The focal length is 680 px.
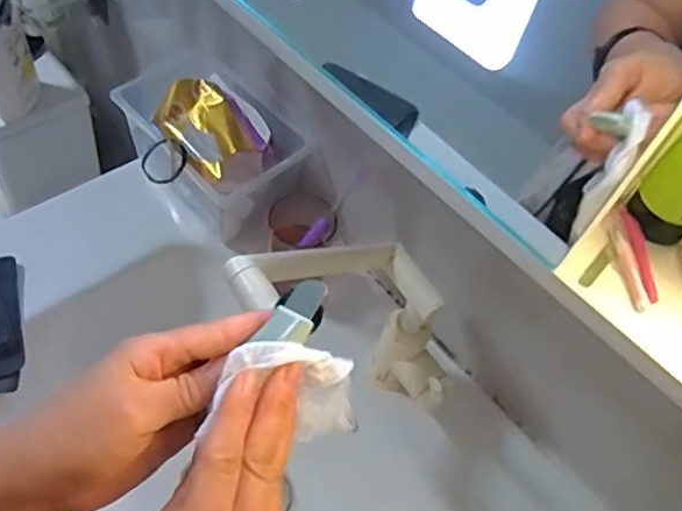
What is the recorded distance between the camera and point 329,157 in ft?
2.444

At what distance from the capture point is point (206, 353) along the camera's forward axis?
33.5 cm

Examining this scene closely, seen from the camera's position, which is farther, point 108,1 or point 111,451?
point 108,1

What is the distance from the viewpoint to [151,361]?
32.0cm

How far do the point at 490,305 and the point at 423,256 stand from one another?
85 millimetres

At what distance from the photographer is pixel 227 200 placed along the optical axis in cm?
68.9

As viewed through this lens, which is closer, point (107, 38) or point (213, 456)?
point (213, 456)

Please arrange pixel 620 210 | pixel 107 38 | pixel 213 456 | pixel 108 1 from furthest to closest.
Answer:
pixel 107 38 > pixel 108 1 > pixel 620 210 > pixel 213 456

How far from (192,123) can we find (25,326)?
28.2 centimetres

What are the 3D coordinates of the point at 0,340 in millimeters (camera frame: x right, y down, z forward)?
(-344, 86, 651)

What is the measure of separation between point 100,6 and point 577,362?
32.29 inches

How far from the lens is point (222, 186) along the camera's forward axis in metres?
0.701

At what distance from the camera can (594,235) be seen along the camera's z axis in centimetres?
41.3

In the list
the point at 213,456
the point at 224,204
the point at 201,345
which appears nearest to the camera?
the point at 213,456

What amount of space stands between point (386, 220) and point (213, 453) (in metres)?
0.473

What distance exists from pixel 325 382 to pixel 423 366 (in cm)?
32.1

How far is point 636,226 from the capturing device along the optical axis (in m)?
0.409

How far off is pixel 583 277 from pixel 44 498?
29.8 centimetres

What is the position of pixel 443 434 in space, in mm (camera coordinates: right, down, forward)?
(103, 183, 717)

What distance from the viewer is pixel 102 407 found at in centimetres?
29.8

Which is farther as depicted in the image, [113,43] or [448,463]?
[113,43]

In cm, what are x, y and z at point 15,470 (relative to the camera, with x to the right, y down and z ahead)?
(-14.7, 9.8, 29.4)

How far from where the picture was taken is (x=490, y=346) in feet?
2.399
